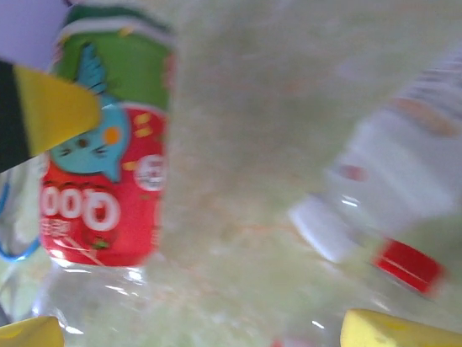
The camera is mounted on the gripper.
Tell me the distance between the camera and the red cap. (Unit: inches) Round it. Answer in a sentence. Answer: Seen from the camera, the red cap lies at a depth of 6 inches.
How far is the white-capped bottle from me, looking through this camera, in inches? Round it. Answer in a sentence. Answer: The estimated depth of the white-capped bottle from the camera is 6 inches.
